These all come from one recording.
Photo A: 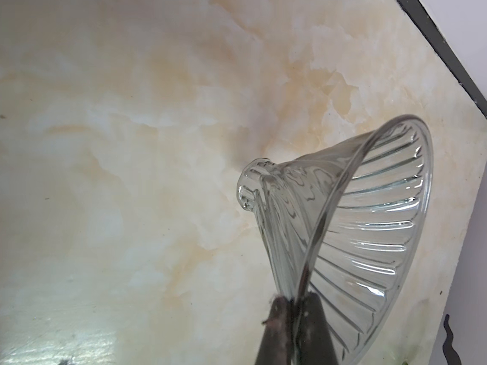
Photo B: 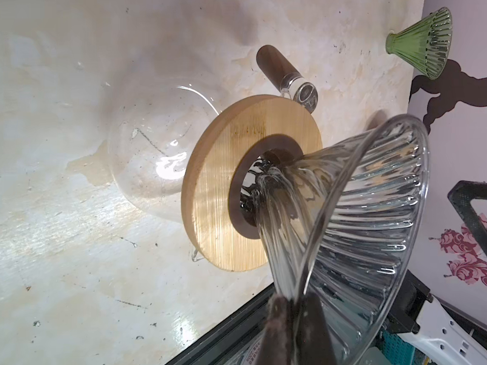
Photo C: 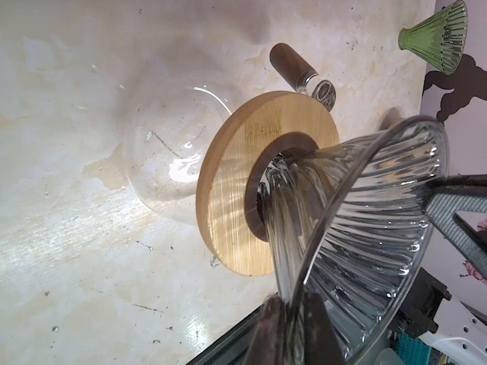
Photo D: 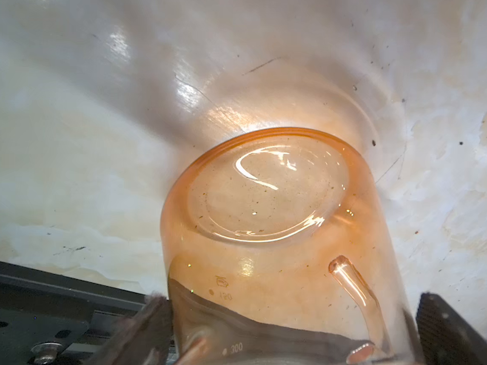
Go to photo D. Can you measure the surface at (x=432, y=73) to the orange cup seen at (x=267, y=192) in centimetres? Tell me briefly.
roughly 9.2 cm
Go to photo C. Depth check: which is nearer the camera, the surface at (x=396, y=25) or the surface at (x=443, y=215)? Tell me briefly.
I'd say the surface at (x=443, y=215).
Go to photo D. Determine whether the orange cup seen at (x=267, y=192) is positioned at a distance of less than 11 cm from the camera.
No
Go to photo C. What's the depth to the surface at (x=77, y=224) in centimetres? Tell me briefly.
Approximately 22.6 cm.
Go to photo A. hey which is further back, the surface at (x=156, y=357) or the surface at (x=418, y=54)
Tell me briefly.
the surface at (x=418, y=54)
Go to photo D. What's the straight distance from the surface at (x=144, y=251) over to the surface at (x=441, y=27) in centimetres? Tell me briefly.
Just about 17.9 cm.
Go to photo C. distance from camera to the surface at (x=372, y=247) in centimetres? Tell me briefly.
Maybe 15.3 cm.
